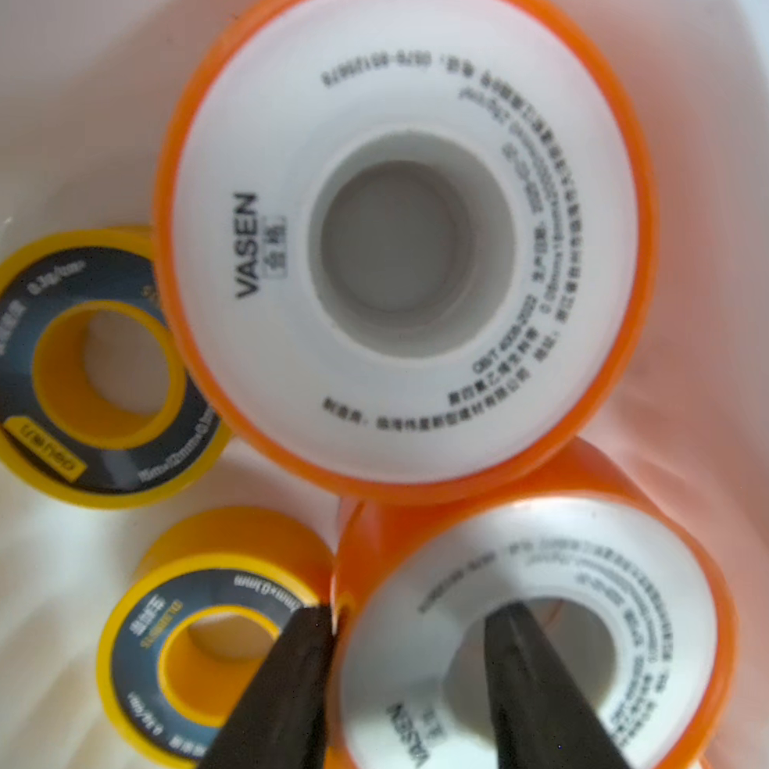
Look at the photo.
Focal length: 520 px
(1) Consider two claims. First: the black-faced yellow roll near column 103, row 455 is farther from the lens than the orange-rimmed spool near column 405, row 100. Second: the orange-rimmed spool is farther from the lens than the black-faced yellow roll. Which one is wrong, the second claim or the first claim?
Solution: the second claim
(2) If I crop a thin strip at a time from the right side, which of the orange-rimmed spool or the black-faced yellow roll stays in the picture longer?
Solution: the black-faced yellow roll
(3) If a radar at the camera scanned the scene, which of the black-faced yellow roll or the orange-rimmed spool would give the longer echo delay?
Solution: the black-faced yellow roll
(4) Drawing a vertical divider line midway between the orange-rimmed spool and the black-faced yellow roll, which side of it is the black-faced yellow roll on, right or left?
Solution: left
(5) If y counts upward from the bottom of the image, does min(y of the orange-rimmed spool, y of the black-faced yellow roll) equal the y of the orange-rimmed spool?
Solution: no
